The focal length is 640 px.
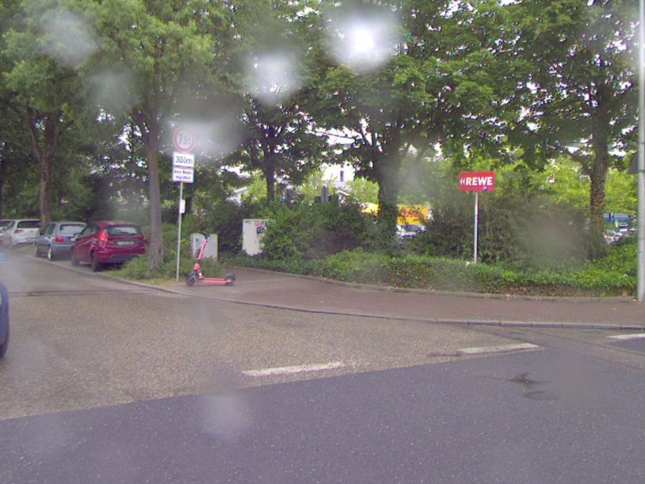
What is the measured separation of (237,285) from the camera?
13.4 metres

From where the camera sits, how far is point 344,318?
969 cm

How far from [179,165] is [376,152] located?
526cm

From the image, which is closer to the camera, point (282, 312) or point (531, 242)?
point (282, 312)

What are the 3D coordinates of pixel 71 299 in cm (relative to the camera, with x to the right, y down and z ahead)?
(-412, 91, 1028)

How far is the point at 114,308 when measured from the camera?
963 cm

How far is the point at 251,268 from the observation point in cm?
1662

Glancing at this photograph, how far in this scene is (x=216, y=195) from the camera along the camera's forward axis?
22.1 metres

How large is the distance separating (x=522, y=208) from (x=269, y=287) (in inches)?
237

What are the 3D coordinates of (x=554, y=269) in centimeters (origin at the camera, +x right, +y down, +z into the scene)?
(477, 54, 1393)

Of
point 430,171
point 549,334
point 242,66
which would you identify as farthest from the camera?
point 430,171

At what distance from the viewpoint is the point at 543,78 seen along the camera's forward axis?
2013cm

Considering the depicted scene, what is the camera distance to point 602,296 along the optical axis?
1367 cm

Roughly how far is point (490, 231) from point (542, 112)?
767cm

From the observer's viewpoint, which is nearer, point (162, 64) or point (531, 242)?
point (162, 64)

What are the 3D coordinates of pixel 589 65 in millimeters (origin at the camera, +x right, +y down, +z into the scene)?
(5993, -3869, 15126)

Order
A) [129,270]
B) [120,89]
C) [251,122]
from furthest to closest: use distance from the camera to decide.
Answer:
[251,122], [129,270], [120,89]

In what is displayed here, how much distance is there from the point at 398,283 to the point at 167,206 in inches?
787

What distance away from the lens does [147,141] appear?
52.9 ft

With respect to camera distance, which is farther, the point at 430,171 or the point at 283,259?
the point at 430,171

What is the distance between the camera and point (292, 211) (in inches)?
743

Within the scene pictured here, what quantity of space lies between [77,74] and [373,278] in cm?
762

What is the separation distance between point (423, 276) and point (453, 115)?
4929mm
